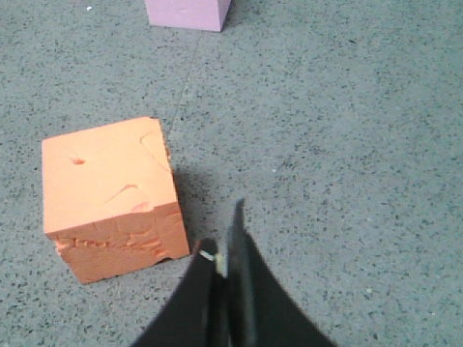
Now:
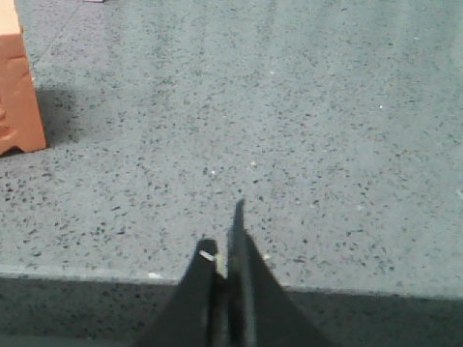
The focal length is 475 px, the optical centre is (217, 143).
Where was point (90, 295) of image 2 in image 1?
out of view
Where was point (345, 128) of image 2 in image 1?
[461, 243]
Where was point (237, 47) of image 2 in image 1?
[355, 109]
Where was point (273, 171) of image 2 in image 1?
[387, 302]
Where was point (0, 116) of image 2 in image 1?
[157, 244]
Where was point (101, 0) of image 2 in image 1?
[219, 30]
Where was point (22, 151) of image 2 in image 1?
[171, 258]
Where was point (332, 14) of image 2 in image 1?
[462, 50]
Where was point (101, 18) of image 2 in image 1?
[221, 60]
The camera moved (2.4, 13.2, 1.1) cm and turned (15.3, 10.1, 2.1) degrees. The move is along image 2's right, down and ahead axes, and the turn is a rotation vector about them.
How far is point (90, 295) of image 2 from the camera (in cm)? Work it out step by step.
Same point in image 1: out of view, so can't triangulate
Depth ≈ 17.2 cm
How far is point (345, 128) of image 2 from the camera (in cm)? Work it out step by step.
Same point in image 1: (461, 243)
Lens distortion: small
Without the rotation = (461, 243) rotated by (-15.3, -10.1, -2.1) degrees = (385, 366)
Shift in y = 366 − 128 = 238 px
Pixels from centre = 366 − 143 = 223 px
Depth = (focal length × move down − pixels from centre × move ahead) / shift = (475 × 13.2 − 223 × 1.1) / 238 = (6270 − 245.3) / 238 = 6024.7 / 238 = 25.3 cm
